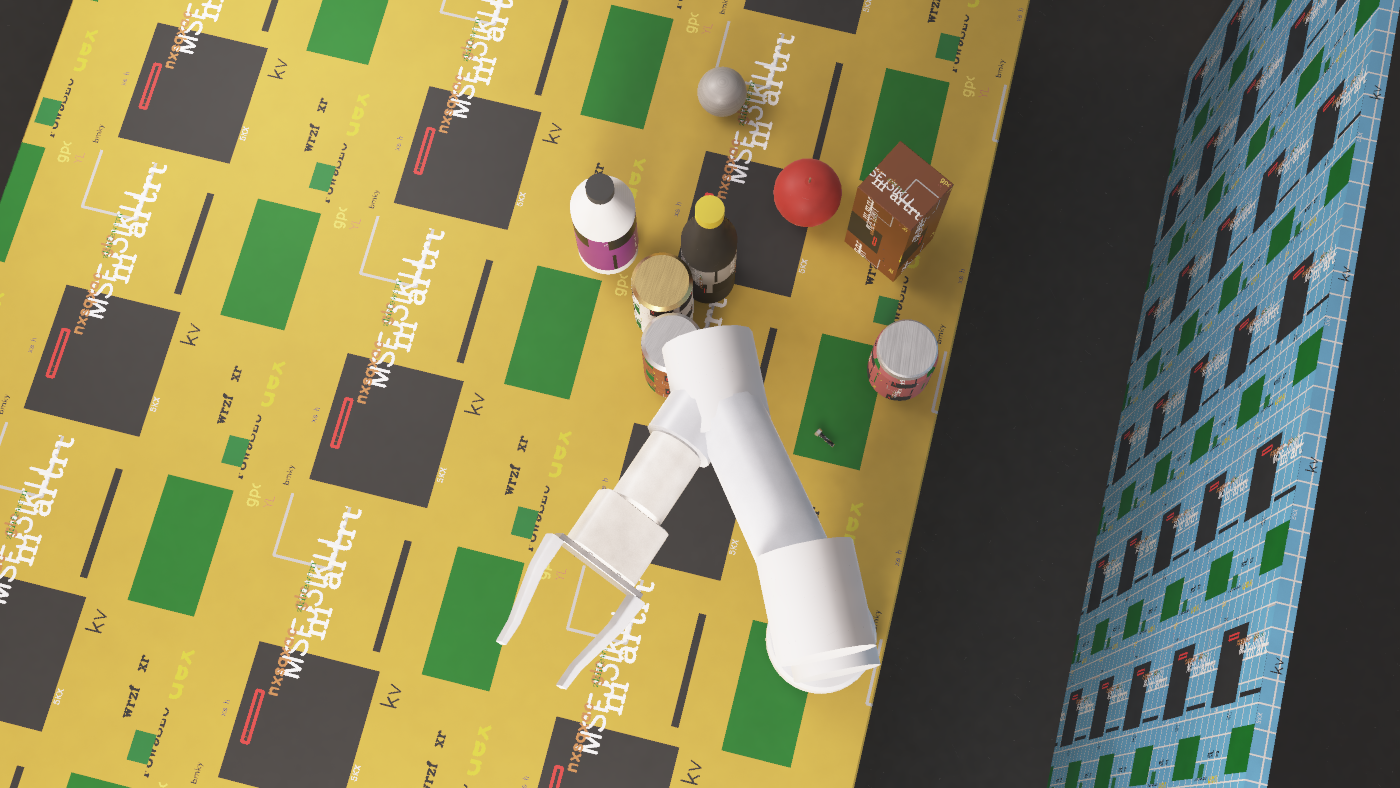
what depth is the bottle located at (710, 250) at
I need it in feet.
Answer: Depth: 6.2 feet.
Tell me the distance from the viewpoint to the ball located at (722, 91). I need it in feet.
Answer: The depth is 6.7 feet.
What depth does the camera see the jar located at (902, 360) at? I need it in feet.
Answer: It's 6.3 feet away.
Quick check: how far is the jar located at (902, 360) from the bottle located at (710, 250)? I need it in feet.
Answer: It comes to 0.8 feet.
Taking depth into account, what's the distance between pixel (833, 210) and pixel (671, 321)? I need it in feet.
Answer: Just about 0.8 feet.
